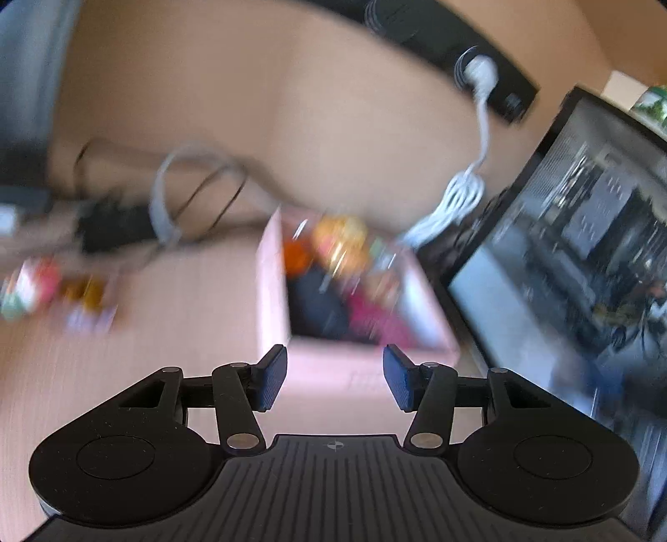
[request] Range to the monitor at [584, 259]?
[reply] 29.7 centimetres
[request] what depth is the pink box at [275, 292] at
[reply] 27.0 centimetres
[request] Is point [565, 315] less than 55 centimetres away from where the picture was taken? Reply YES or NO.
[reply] YES
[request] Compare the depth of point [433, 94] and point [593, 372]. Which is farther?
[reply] point [433, 94]
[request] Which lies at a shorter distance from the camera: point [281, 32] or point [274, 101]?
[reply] point [281, 32]
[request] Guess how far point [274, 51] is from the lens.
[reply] 27.3 centimetres
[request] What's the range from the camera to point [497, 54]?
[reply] 29.8 centimetres
